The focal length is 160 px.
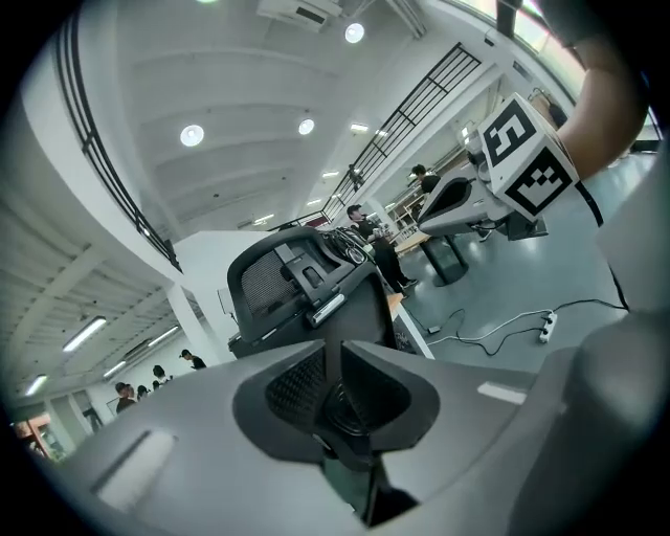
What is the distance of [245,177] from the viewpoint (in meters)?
5.162

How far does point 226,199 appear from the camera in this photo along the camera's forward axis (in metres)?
5.361

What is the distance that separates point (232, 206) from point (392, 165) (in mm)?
6376

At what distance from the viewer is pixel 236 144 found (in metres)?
3.790

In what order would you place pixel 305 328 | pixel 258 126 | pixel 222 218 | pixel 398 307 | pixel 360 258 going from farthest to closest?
1. pixel 222 218
2. pixel 258 126
3. pixel 360 258
4. pixel 398 307
5. pixel 305 328

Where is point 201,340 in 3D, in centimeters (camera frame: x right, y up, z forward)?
(-209.3, -119.4, 188.4)

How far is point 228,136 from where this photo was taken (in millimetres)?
3370

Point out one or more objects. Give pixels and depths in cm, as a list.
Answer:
- chair [305, 289]: 28.9 cm

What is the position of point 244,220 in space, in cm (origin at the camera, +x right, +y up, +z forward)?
(-453.3, 221.3, 708.3)

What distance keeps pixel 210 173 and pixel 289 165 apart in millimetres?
3226

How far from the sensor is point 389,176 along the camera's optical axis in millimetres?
4240

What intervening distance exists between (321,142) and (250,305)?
7.584 metres

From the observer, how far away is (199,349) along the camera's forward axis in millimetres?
1803

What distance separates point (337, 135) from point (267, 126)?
10.195 ft

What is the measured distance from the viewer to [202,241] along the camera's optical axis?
3.009m

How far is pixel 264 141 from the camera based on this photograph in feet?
14.244

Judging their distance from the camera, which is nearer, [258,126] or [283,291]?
[283,291]

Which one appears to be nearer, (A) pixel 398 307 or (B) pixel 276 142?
(A) pixel 398 307
